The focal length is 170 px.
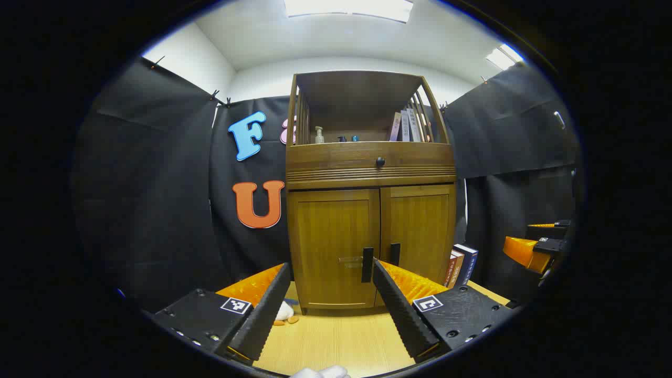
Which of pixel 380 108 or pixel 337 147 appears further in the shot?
pixel 380 108

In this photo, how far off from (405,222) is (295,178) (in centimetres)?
34.4

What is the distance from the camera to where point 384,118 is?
0.795 metres

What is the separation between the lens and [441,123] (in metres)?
0.445

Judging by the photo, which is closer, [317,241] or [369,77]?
[317,241]

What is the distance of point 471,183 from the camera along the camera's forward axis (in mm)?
744

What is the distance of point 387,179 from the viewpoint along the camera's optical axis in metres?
0.436

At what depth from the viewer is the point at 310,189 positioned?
45.0cm

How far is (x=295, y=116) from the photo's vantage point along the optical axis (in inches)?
23.84

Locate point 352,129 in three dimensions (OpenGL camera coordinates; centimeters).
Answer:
(9.2, 36.0, -79.3)

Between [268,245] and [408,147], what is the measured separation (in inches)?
33.30

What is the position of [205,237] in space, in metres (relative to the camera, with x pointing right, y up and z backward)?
(-0.666, -0.267, -0.652)

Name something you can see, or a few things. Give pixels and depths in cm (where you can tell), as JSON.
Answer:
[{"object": "wooden tabletop", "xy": [336, 341]}, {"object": "shoe cabinet", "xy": [370, 220], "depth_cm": 44.9}]

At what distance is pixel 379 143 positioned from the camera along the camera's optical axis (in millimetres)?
446

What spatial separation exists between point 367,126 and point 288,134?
1.573 ft

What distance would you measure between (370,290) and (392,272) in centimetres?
45.1

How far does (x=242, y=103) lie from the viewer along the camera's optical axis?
839mm

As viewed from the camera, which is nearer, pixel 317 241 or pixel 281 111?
pixel 317 241
